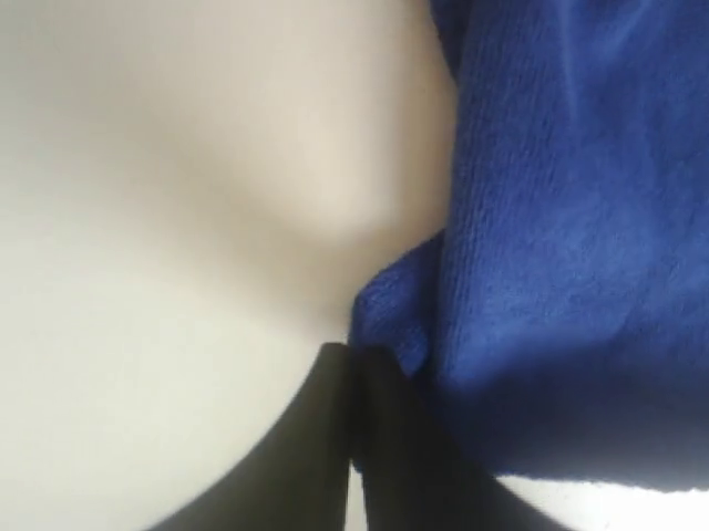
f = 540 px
Query: Camera distance of the surface at <377, 118>?
Result: 11.9 centimeters
Query: How far does the surface at <273, 209> lie from the point of view of this shot?
Result: 12.5 centimeters
Query: Of the surface at <37, 414> and the surface at <325, 101>, which sits deeper in the scene?
Result: The surface at <37, 414>
Query: Quick one: depth of the surface at <330, 193>?
Result: 12.4 centimeters
Query: How far does the camera sit from the surface at <574, 233>?
Result: 12.2 centimeters
Query: Judge whether the surface at <122, 352> lies more than 30 centimeters away from the camera. Return a boolean.
Result: False
